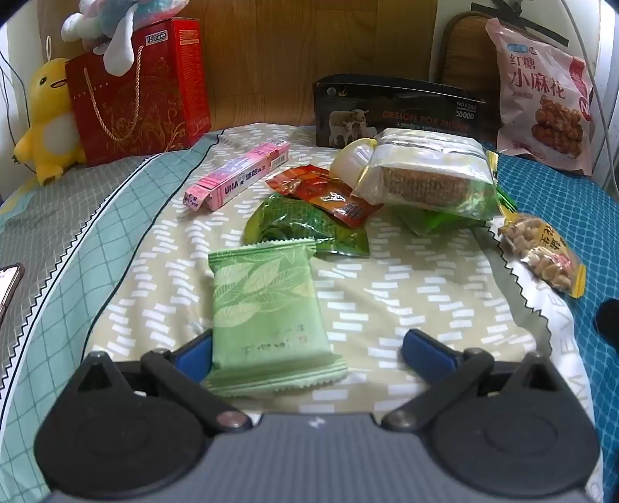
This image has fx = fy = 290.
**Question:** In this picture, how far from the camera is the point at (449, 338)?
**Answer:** ~13.6 centimeters

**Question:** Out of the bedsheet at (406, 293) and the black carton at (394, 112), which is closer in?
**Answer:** the bedsheet

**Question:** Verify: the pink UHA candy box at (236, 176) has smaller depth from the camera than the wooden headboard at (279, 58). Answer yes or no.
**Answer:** yes

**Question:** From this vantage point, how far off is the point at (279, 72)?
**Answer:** ~40.6 centimeters

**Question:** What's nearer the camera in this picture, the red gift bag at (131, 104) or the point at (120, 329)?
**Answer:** the point at (120, 329)

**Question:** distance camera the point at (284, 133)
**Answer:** ~33.7 centimeters

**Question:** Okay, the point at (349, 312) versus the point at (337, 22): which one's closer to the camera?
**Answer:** the point at (349, 312)

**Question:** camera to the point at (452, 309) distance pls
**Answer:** ~14.8 centimeters

